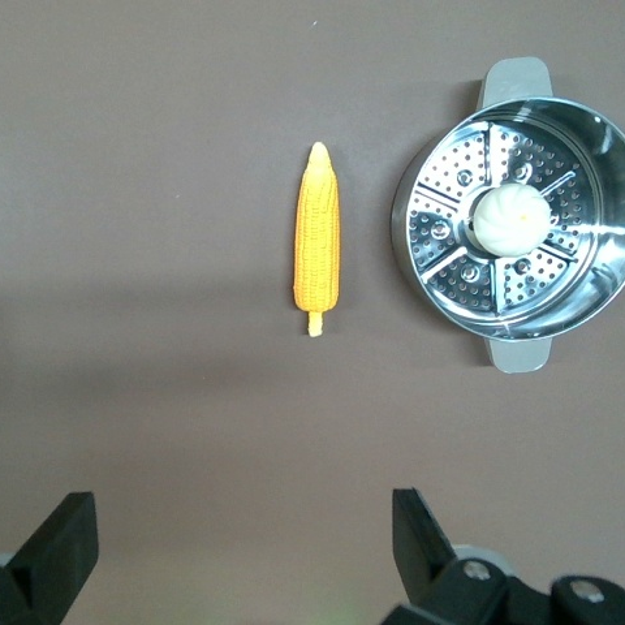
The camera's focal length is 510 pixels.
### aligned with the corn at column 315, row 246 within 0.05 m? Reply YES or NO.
NO

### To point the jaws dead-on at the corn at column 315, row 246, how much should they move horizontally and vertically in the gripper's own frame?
right 2.1 in, up 3.5 in

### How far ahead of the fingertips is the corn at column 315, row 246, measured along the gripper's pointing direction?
~15.1 in

